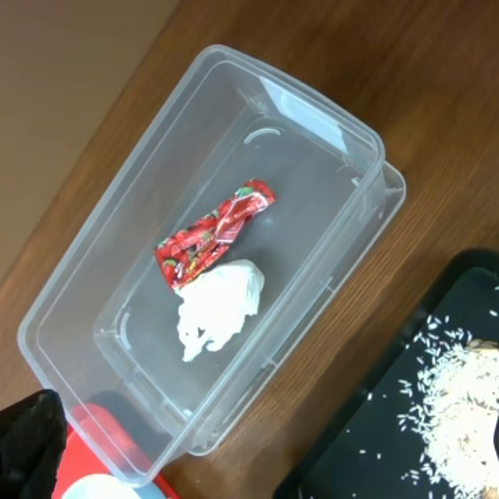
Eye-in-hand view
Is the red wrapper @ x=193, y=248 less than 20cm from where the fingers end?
no
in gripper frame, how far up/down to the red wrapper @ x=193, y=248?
down by 11.1cm
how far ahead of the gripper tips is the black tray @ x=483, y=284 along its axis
roughly 24.2cm
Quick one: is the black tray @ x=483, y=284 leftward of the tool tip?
no
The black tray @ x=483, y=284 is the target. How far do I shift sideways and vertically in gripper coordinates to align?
right by 16.0cm and down by 10.4cm
